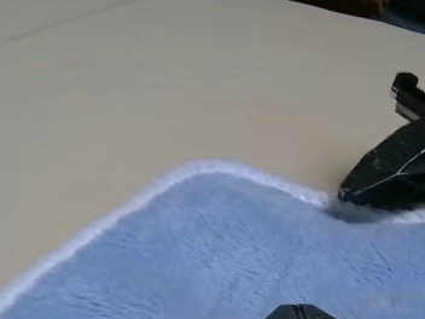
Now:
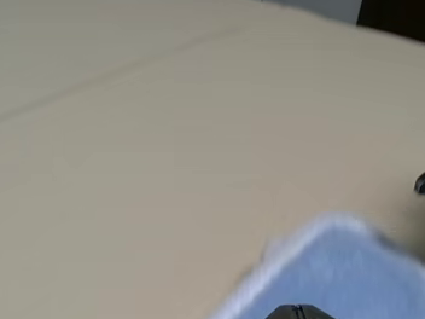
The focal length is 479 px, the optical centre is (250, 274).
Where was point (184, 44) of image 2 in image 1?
[87, 13]
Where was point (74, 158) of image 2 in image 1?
out of view
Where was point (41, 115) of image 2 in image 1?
out of view
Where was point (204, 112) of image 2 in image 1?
[103, 80]
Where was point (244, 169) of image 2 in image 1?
[143, 135]
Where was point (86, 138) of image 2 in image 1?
out of view
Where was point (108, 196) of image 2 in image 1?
out of view
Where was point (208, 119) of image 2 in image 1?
[107, 86]
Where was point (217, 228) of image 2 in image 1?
[107, 196]
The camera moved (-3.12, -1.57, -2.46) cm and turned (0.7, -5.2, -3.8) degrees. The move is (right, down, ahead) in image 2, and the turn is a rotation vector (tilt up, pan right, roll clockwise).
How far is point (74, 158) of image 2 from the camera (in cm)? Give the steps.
Same point in image 1: out of view, so can't triangulate
Depth ≈ 32.9 cm
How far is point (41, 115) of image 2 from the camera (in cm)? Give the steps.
Same point in image 1: out of view, so can't triangulate
Depth ≈ 37.0 cm
